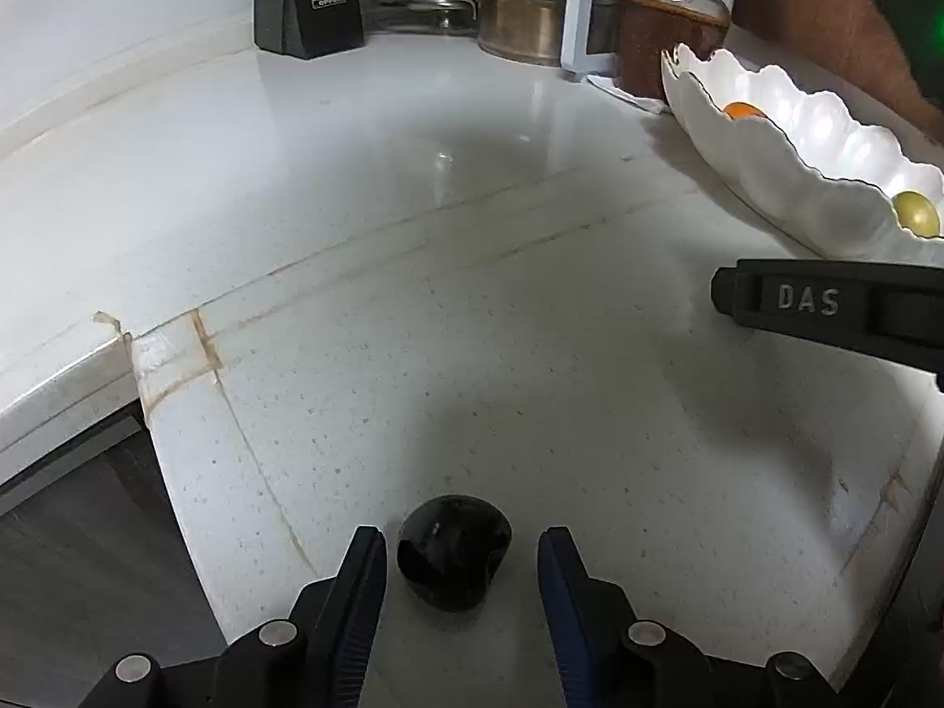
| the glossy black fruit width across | 2.5 cm |
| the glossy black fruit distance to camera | 11.1 cm |
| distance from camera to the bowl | 18.5 cm |
